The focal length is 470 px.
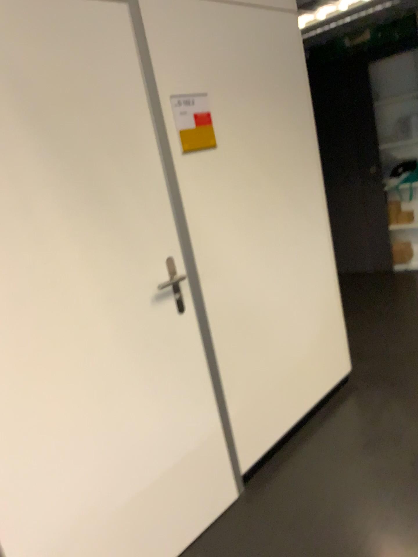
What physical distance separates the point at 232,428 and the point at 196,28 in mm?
1697

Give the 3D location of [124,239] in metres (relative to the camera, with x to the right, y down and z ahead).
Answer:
(-0.30, -0.13, 1.66)

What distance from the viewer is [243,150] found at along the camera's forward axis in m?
2.13

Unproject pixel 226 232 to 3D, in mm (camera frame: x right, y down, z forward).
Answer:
(72, -192, 2045)

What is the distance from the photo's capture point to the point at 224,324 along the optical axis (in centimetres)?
204

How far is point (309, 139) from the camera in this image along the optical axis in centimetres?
254

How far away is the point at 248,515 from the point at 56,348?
1.12 meters

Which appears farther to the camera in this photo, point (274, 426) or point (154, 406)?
point (274, 426)

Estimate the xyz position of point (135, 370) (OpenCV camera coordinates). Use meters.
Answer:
(-0.27, 0.34, 1.70)

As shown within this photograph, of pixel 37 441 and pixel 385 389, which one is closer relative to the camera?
pixel 37 441

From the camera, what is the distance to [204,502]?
6.39 feet

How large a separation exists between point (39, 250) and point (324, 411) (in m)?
1.85

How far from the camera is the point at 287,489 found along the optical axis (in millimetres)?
2076

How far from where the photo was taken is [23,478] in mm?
1397

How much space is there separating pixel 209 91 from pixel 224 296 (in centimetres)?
86

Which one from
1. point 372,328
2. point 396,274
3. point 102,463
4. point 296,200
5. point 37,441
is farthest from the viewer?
point 396,274

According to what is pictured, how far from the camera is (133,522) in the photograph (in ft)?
5.53

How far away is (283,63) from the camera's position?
7.72ft

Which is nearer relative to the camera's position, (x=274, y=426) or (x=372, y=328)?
(x=274, y=426)

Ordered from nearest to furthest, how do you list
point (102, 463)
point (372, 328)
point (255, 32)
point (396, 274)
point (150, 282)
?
point (102, 463) → point (150, 282) → point (255, 32) → point (372, 328) → point (396, 274)

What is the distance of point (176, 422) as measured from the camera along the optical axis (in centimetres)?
184

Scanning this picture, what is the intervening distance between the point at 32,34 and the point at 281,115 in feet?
4.24

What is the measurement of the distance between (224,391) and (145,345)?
19.4 inches
